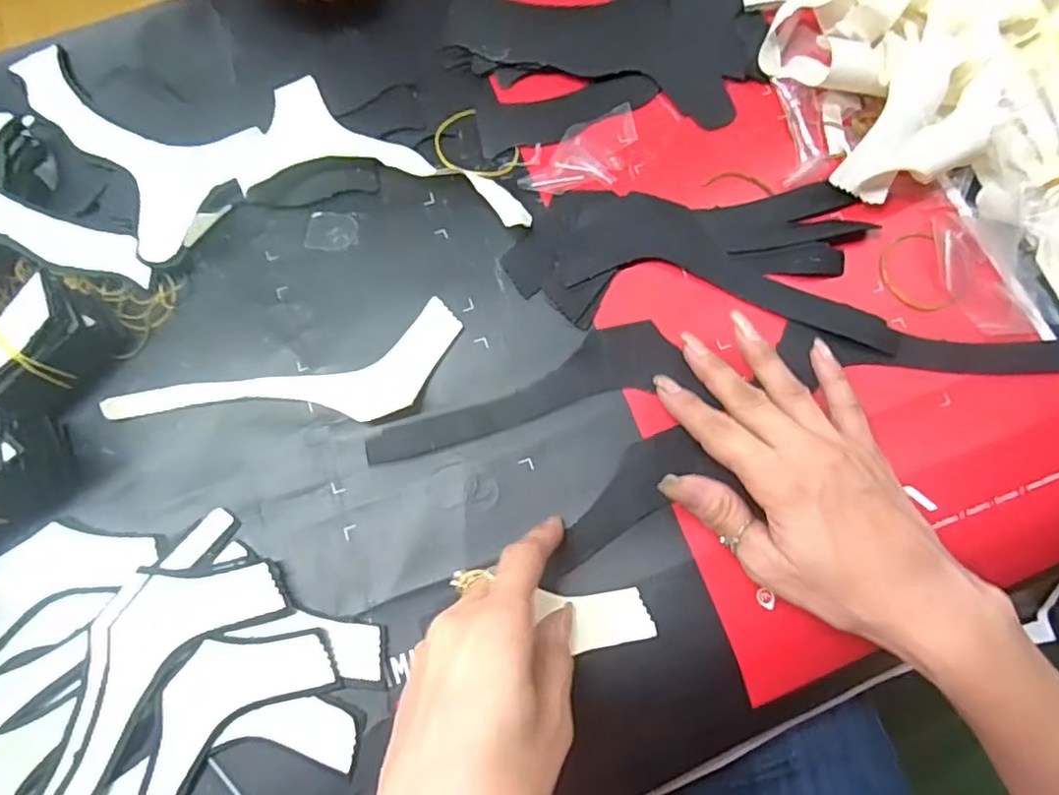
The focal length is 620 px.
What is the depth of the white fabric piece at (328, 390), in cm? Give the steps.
Edge pixels: (108, 419), (454, 313)
Real size ≈ 19.0 cm
Size in pixels = √((454 - 108)² + (419 - 313)²) = 362 px
Depth = focal length × real size / size in pixels = 620 × 19.0 / 362 = 32.5 cm
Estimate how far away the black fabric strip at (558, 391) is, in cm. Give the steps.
Edge pixels: (364, 449), (699, 381)
Real size ≈ 18.1 cm
Size in pixels = √((699 - 364)² + (449 - 381)²) = 342 px
Depth = focal length × real size / size in pixels = 620 × 18.1 / 342 = 32.8 cm
